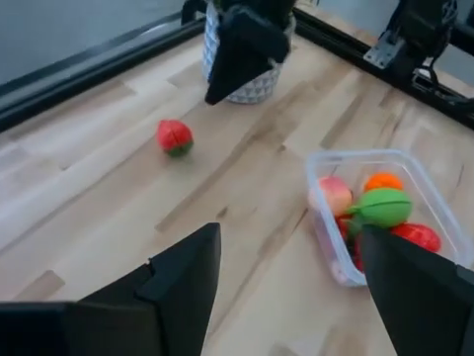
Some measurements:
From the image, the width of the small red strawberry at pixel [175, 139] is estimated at 4 cm.
